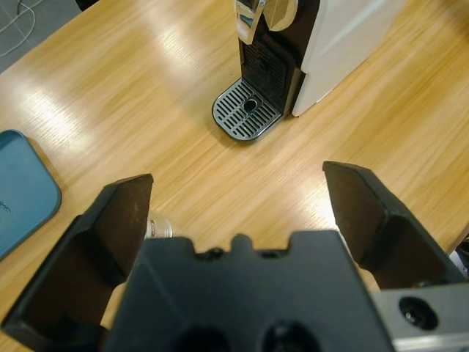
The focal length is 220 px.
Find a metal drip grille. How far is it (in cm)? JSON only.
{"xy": [243, 113], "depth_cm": 30.5}
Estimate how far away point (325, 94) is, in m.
0.33
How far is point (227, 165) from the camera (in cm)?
31.8
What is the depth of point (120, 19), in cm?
37.6
